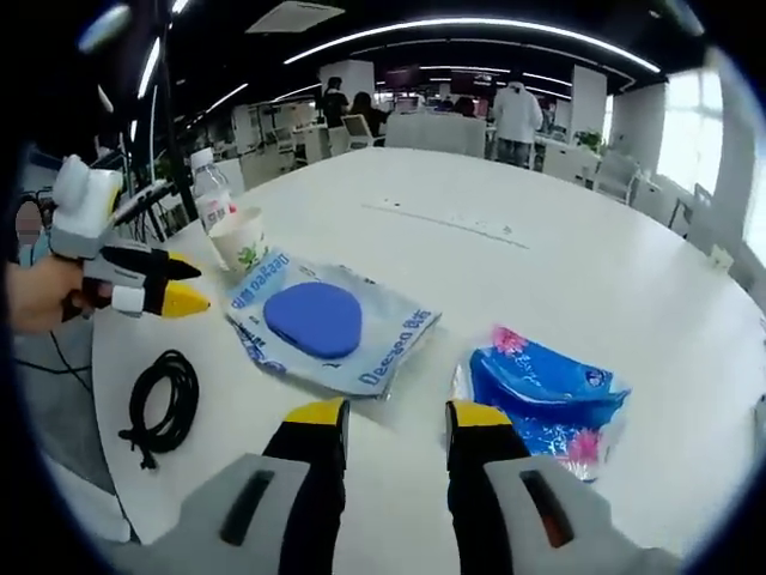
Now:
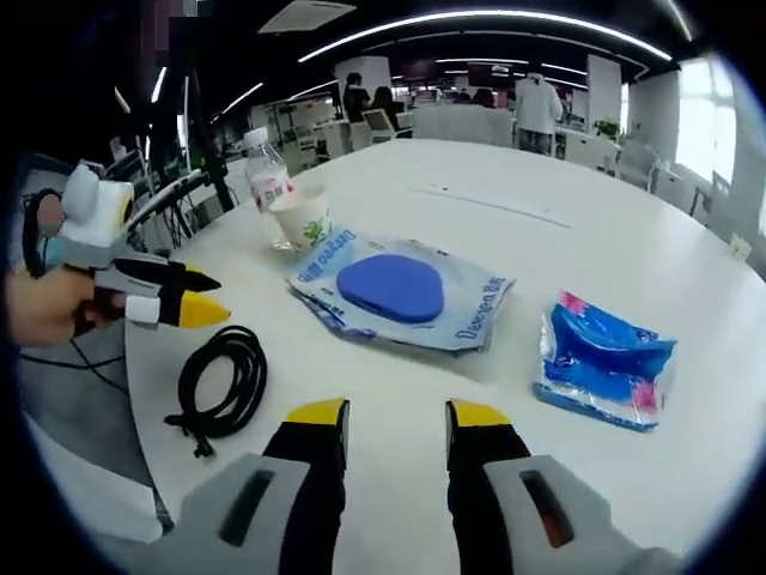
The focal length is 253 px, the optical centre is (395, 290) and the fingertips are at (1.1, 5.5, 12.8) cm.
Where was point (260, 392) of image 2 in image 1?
[192, 415]
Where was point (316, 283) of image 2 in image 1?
[246, 310]
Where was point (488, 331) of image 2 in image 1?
[390, 377]
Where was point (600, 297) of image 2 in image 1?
[546, 330]
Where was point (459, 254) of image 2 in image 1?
[387, 283]
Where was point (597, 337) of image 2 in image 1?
[525, 385]
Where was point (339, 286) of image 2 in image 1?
[265, 315]
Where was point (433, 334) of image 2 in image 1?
[338, 375]
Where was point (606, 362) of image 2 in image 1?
[536, 415]
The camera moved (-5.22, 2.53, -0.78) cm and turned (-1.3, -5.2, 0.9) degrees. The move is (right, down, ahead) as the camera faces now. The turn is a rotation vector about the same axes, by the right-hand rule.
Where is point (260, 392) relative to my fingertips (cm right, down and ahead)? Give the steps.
Match in image 1: (192, 415)
Lens distortion: too large to triangulate
Depth by eye ≈ 16.9 cm
Right of the camera ≈ -10.8 cm
Down from the camera ≈ 8.1 cm
Offset = (right, down, depth) - fingertips = (-10.8, 8.1, 16.9) - (1.1, 5.5, 12.8) = (-11.9, 2.6, 4.1) cm
Between the fingers? no
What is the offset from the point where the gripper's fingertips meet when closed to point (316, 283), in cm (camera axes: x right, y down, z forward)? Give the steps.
Match in image 1: (246, 310)
Lens distortion: too large to triangulate
Depth by eye ≈ 25.4 cm
Right of the camera ≈ -8.2 cm
Down from the camera ≈ -0.8 cm
Offset = (right, down, depth) - fingertips = (-8.2, -0.8, 25.4) - (1.1, 5.5, 12.8) = (-9.3, -6.3, 12.6) cm
Between the fingers? no
